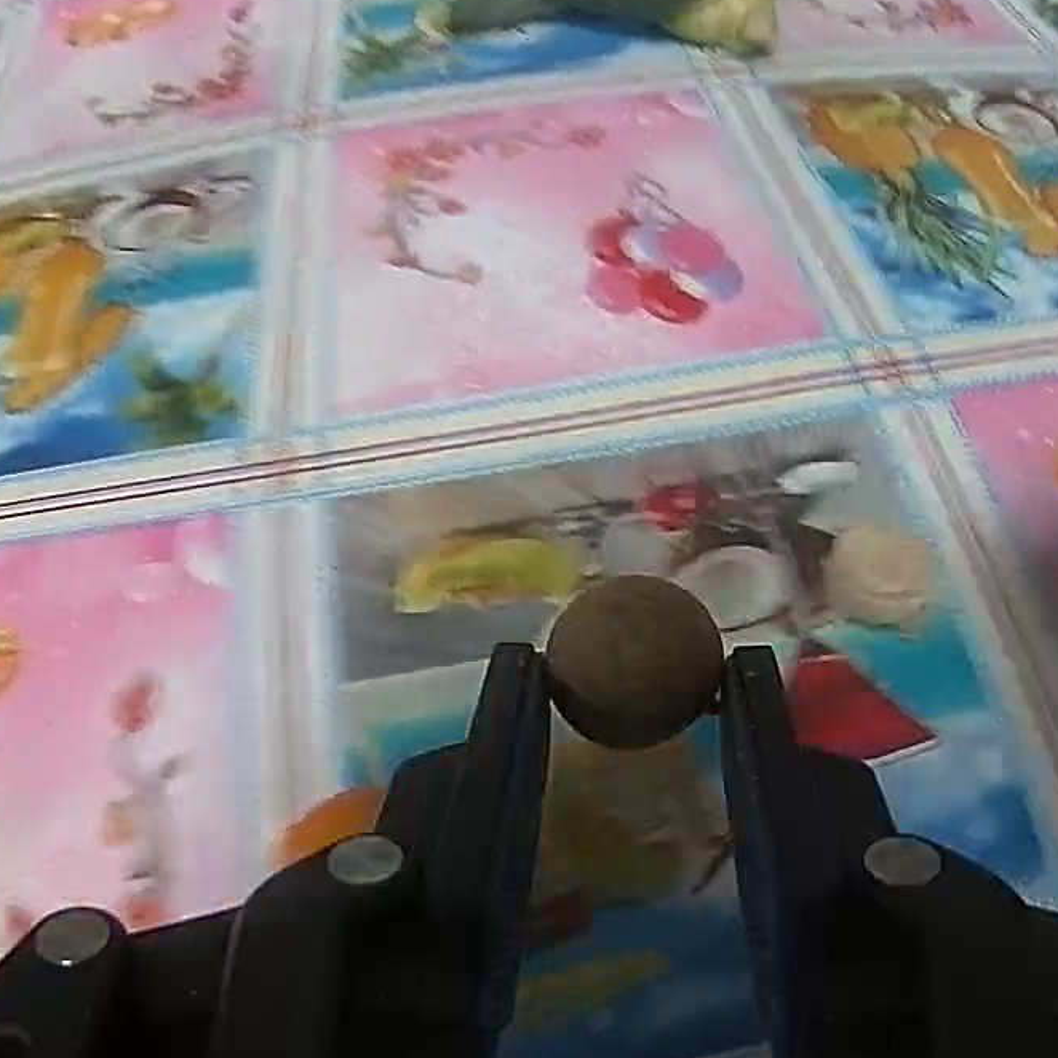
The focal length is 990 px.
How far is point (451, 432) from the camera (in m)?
0.224
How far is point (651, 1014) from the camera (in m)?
0.144
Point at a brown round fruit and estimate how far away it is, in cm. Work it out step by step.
Position in the image: (630, 652)
Edges: (570, 725), (696, 598)
Apparent size = √((696 − 570)² + (725 − 598)²) = 179 px
Actual size ≈ 2.2 cm
Depth = focal length × actual size / apparent size = 990 × 2.2 / 179 = 12.2 cm
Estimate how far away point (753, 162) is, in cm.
29.6
